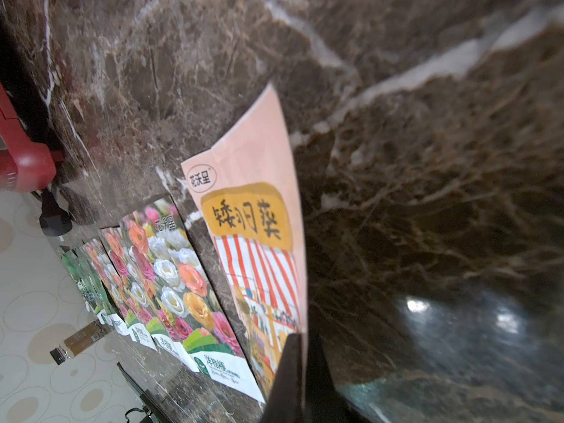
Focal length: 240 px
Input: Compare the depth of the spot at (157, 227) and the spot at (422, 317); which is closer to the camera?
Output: That would be the spot at (422, 317).
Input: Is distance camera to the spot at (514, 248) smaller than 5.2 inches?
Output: Yes.
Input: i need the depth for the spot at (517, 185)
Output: Somewhere near 2.1 inches.
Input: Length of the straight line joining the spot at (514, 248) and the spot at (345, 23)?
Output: My estimate is 2.9 inches.
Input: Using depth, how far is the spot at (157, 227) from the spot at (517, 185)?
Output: Close to 8.3 inches.
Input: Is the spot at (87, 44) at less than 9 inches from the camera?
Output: Yes.
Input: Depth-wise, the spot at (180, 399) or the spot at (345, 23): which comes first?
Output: The spot at (345, 23), it seems.
